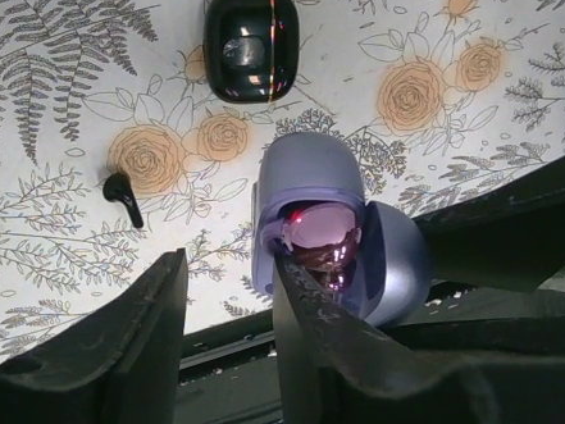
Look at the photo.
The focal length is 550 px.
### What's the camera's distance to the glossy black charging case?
roughly 24.9 cm

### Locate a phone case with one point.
can't see any phone case

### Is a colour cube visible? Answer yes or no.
no

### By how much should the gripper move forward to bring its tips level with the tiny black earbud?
roughly 9.3 cm

